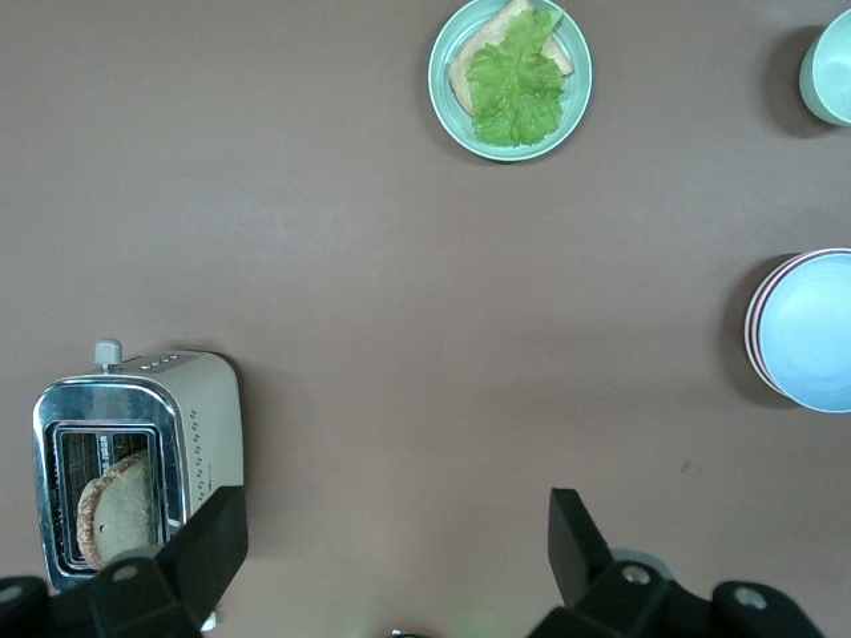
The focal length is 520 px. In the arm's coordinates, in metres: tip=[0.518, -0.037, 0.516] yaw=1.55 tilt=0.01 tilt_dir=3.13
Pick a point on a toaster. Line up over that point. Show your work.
Toaster: pixel (164, 406)
Spot straight below the gripper: (422, 342)
Offset right in the picture ≈ -0.258 m
Offset up in the picture ≈ -0.043 m
Picture right, in the arm's axes = (cos(yaw), sin(yaw)) = (cos(1.55), sin(1.55)) = (0.021, 1.000)
Picture up, in the arm's axes = (-sin(yaw), cos(yaw)) = (-1.000, 0.021)
Move = offset right · picture right + offset up · picture up = -0.258 · (0.021, 1.000) + (-0.043) · (-1.000, 0.021) = (0.038, -0.259) m
Goal = tip + move = (0.518, -0.037) + (0.038, -0.259) = (0.556, -0.296) m
Distance to move = √(0.038² + (-0.259)²) = 0.262 m
Lined up before moving (within 0.02 m)? 0.262 ≥ 0.02, so no
